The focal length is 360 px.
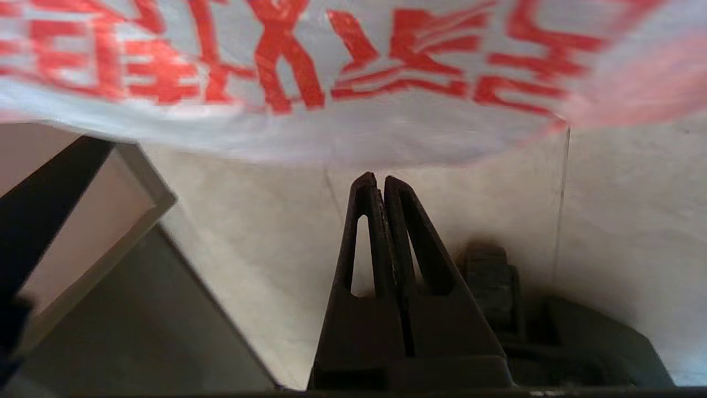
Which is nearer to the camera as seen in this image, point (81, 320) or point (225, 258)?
point (81, 320)

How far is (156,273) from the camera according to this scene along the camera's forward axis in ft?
2.213

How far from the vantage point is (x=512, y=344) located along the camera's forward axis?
38.0 cm

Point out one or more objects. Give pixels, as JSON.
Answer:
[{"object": "new bag", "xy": [332, 72]}]

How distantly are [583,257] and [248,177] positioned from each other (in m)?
0.501

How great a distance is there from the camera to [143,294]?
64.4 centimetres

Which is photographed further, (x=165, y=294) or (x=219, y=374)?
(x=219, y=374)

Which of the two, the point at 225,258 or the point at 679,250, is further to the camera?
the point at 225,258

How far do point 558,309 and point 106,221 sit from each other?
0.672 m

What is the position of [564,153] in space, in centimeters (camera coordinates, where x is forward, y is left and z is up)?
(40.7, -24.0, 5.3)

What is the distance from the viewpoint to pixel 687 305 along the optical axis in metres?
0.498

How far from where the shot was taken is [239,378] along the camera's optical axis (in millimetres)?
895

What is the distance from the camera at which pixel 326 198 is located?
0.544 metres

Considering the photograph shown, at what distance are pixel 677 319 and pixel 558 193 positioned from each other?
0.297 meters

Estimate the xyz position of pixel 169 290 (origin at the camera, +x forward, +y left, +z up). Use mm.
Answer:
(706, 368, -179)

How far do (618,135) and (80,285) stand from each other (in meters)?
0.703

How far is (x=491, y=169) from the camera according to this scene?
443 mm

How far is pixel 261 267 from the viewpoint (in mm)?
694
